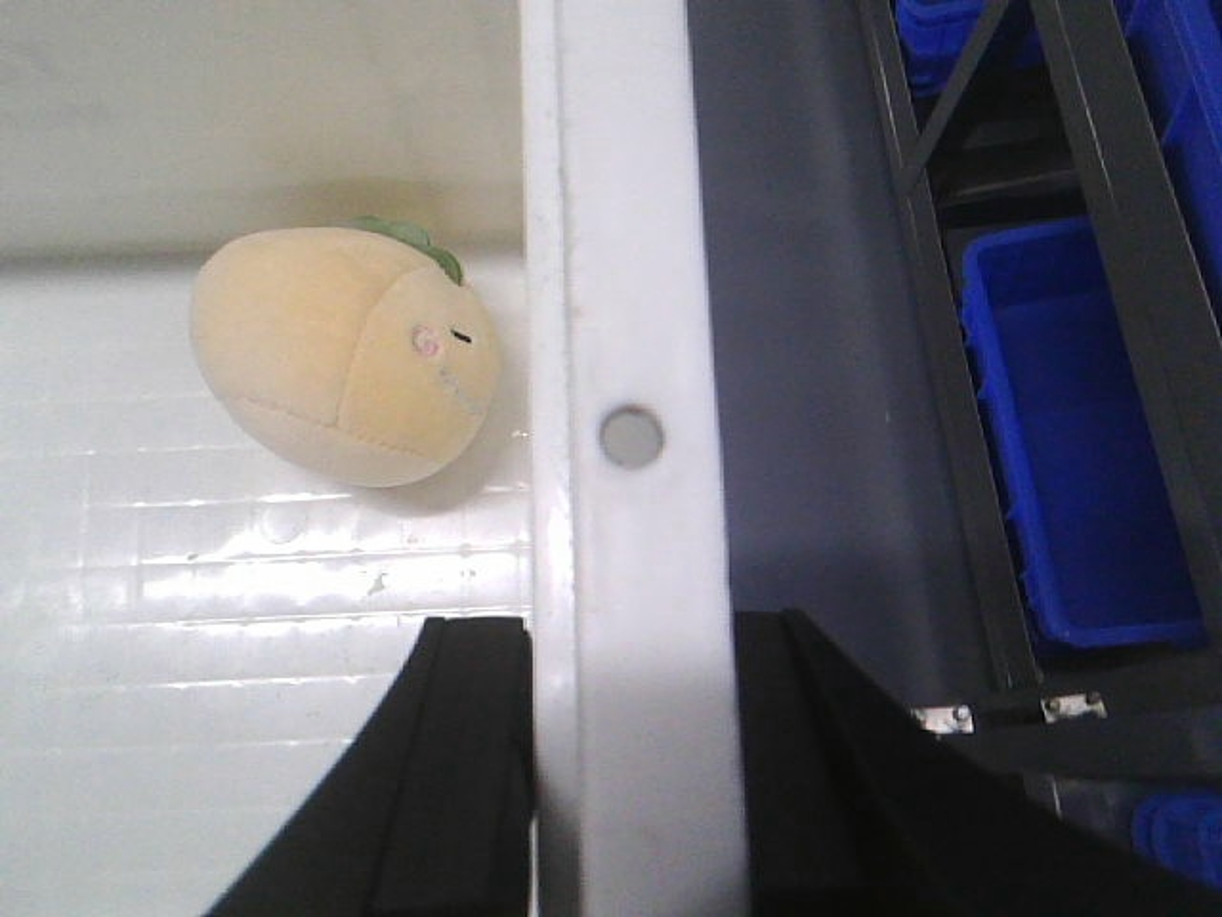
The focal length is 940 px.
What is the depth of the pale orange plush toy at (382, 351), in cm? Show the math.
Physical size: about 8.6 cm
Edges: (205, 375), (496, 336)
Size in pixels = sqrt((496 - 205)^2 + (375 - 336)^2) = 294 px
Depth = focal length * physical size / size in pixels = 940 * 8.6 / 294 = 27.5 cm
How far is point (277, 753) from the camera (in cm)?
29.8
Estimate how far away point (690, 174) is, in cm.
10.5
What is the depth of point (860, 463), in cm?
107.1
